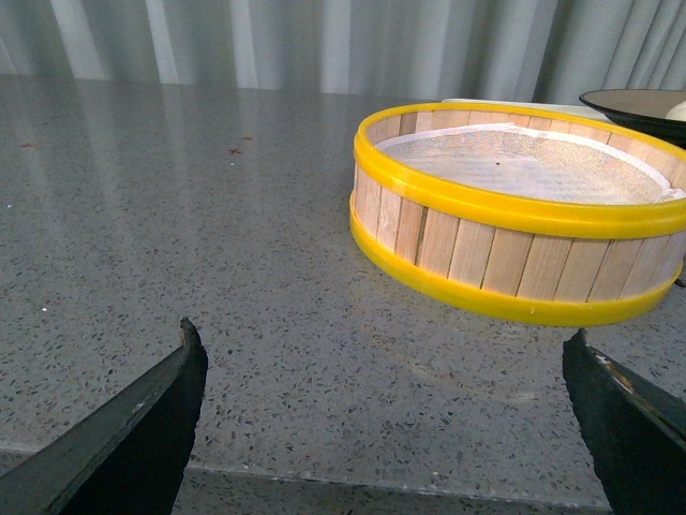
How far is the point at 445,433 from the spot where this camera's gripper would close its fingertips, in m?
0.08

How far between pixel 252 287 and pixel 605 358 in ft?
0.61

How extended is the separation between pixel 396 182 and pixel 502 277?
0.07m

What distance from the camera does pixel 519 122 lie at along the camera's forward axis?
375mm

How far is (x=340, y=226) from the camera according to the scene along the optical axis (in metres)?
0.31

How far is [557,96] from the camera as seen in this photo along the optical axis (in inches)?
28.45

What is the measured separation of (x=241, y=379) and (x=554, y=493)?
0.12m

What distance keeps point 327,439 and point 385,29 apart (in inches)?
28.05

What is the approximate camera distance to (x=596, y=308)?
0.22 meters

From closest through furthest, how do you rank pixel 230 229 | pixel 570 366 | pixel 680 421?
pixel 680 421, pixel 570 366, pixel 230 229

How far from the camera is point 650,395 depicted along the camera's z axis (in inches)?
3.06

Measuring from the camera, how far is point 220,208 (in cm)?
32.8

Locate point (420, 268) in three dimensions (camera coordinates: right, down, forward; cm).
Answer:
(4.3, 0.3, 23.7)

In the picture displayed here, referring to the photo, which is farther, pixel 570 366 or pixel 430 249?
pixel 430 249

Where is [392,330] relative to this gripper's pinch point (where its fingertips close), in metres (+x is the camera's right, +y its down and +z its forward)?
(0.016, 0.012, 0.112)

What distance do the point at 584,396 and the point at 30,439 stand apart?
0.594ft

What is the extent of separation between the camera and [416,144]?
1.198ft

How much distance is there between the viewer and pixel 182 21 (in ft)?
2.27

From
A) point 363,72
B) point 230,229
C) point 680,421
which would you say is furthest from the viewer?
point 363,72

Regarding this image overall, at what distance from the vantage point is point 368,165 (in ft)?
0.82

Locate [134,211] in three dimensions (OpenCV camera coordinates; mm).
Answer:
(-155, -39, 318)

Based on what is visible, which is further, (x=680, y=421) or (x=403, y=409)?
(x=403, y=409)

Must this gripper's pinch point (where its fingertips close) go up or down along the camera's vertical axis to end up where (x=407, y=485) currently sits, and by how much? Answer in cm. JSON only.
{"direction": "down", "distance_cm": 5.4}

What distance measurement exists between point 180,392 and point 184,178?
13.00 inches

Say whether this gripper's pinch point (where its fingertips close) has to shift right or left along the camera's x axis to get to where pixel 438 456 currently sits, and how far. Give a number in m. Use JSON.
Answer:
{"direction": "right", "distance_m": 0.026}

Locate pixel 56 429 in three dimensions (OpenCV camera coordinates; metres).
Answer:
(-0.107, 0.062, 0.158)
